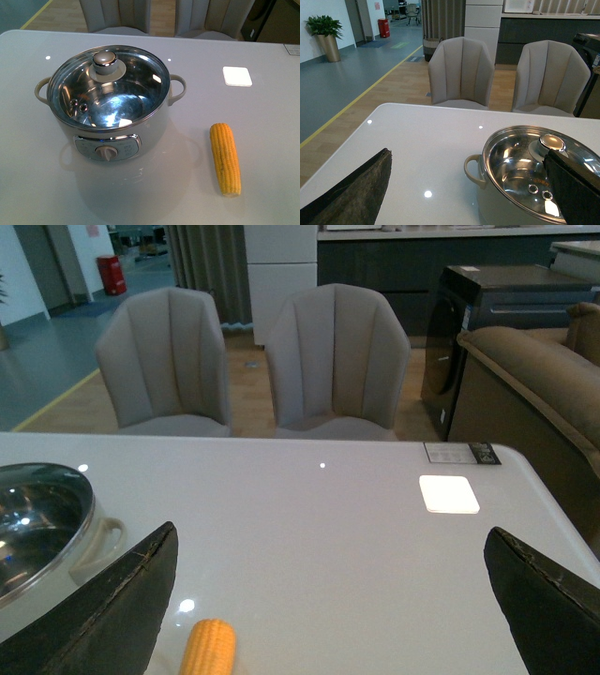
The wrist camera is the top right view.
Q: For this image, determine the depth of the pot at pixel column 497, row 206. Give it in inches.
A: The depth is 13.2 in.
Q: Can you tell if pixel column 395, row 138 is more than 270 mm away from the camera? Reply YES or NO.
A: YES
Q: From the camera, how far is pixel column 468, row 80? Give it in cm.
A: About 147.4 cm.
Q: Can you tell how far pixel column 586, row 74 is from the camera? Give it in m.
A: It's roughly 1.269 m from the lens.
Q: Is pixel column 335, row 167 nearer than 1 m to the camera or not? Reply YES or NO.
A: YES
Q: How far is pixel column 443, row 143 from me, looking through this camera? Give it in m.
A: That's 0.642 m.
